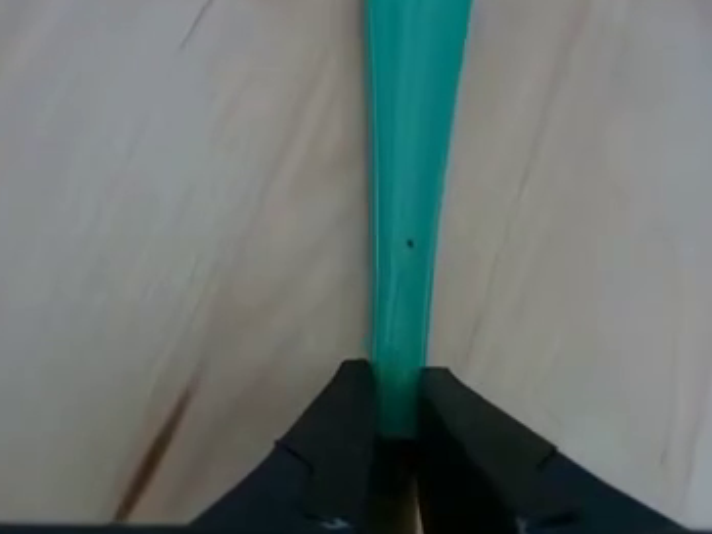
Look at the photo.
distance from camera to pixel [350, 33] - 114 mm.
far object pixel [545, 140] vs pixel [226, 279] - Pixel [545, 140].
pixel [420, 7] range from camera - 111 mm.
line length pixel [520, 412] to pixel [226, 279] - 52 mm.
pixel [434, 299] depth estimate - 107 mm.
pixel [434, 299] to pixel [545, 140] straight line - 37 mm.
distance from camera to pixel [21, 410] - 91 mm.
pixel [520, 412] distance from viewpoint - 108 mm.
